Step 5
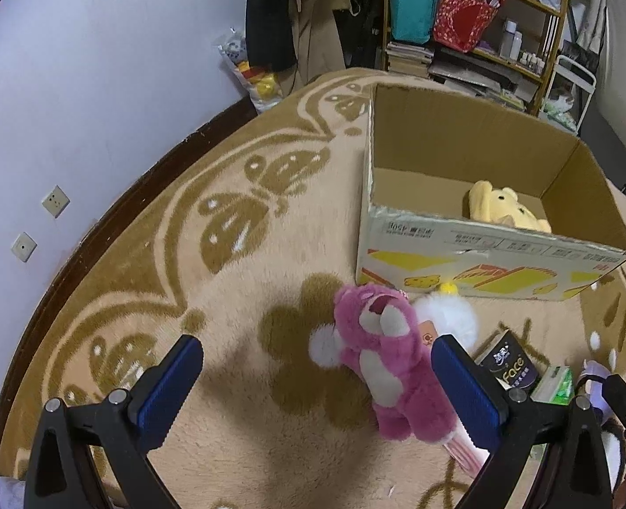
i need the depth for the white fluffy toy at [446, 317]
16.2 cm
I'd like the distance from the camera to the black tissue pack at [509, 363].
15.9 cm
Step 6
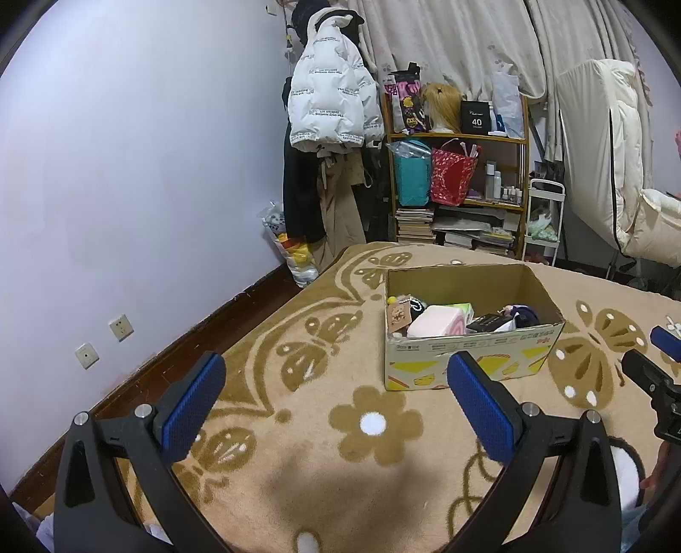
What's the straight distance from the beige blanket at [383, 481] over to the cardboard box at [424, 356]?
15.1 cm
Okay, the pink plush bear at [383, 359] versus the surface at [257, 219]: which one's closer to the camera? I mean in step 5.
the pink plush bear at [383, 359]
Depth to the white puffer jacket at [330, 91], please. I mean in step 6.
82.8 cm
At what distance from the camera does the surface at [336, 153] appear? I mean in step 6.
112.9 cm
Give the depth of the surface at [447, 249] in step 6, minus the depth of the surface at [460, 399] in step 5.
61.1 cm
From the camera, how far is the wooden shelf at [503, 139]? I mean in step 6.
87.7 cm
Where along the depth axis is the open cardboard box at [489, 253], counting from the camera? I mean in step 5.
14.3 cm
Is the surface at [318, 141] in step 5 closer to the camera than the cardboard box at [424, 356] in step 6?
no
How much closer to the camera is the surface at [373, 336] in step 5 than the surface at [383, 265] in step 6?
51.2 cm
